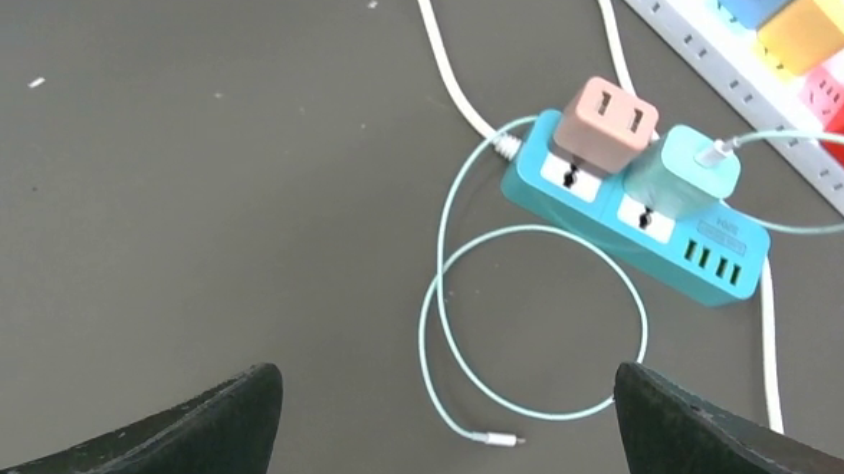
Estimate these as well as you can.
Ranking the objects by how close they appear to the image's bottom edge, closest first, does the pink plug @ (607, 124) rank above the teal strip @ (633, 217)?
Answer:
No
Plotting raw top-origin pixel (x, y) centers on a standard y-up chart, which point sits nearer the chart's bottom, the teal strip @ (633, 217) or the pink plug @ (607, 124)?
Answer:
The pink plug
